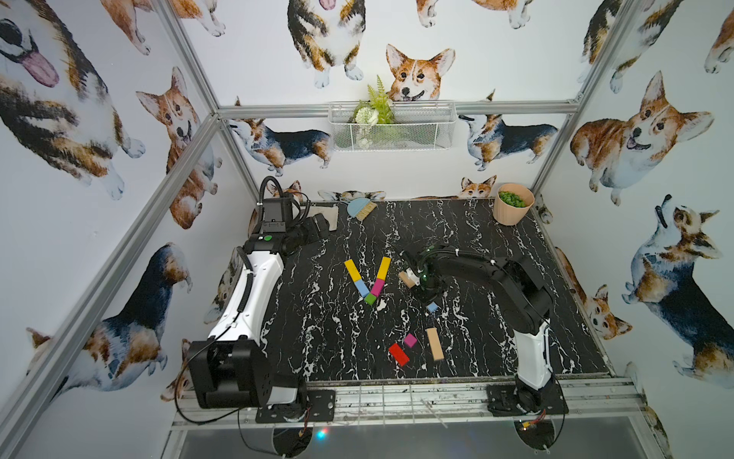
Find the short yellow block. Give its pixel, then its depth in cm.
(354, 273), 100.4 cm
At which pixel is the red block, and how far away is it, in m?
(399, 354), 0.818 m
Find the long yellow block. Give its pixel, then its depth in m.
(385, 262), 1.042 m
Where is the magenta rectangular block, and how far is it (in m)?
(378, 286), 0.985 m
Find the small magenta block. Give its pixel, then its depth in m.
(411, 340), 0.859 m
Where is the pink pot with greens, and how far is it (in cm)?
(512, 201), 108.4 cm
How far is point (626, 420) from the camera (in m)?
0.740
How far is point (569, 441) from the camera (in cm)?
69.5
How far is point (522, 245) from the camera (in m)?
1.090
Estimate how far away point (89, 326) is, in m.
0.494
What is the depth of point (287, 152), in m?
1.078
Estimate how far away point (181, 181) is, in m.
0.737
